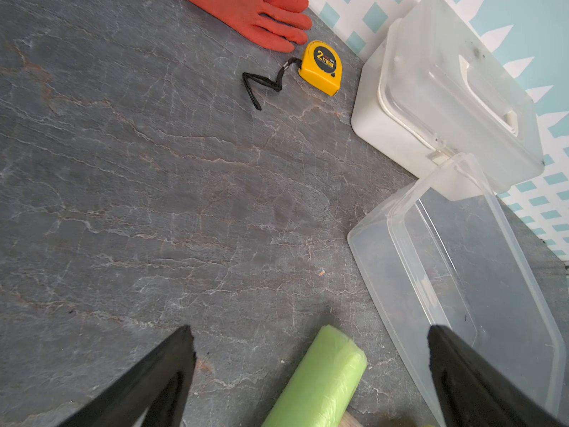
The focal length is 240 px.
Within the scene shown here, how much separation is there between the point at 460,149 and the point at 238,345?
343mm

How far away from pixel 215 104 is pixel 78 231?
16.1 centimetres

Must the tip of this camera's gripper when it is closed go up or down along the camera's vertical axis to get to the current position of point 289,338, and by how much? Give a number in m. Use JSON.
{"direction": "down", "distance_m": 0.069}

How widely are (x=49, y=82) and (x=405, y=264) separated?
0.328m

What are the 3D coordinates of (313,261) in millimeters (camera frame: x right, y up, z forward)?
(34, -50, 270)

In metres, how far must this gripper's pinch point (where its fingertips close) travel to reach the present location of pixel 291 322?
0.160

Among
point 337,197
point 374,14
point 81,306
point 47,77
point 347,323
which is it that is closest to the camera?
point 81,306

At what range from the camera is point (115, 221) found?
8.12 inches

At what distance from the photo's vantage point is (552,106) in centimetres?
35.0

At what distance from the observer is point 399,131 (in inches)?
11.80

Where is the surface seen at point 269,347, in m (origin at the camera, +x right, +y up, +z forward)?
(-0.013, -0.119, 0.234)

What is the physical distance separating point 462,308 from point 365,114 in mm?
324

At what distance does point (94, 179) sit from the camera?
207mm

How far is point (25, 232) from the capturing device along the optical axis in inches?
7.29

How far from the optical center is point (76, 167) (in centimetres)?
20.4

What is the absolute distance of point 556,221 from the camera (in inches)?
20.50

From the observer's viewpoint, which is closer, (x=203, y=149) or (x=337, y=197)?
(x=203, y=149)

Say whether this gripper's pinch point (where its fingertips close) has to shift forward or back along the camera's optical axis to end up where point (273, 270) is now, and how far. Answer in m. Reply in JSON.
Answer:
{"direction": "forward", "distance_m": 0.154}

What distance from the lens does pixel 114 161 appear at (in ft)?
0.704

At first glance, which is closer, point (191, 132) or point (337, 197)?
point (191, 132)

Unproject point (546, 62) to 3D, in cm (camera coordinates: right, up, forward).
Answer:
(39.4, 21.2, 31.3)

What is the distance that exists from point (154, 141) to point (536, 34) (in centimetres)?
51.0

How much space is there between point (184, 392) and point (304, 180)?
22.4cm

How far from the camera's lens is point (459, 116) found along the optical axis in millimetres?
259

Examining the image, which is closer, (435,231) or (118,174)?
(118,174)

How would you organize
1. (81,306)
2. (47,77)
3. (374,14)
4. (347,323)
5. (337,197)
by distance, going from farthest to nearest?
1. (374,14)
2. (337,197)
3. (347,323)
4. (47,77)
5. (81,306)

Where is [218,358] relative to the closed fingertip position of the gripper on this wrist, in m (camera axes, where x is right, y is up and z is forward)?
(-0.065, -0.068, 0.119)
